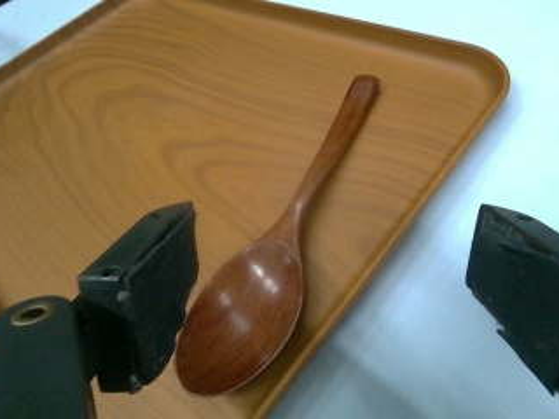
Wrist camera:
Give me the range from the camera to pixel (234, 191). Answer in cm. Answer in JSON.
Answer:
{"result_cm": 20.2}
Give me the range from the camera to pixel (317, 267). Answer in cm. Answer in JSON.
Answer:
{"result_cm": 16.3}
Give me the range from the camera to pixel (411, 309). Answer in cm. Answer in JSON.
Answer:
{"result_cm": 14.5}
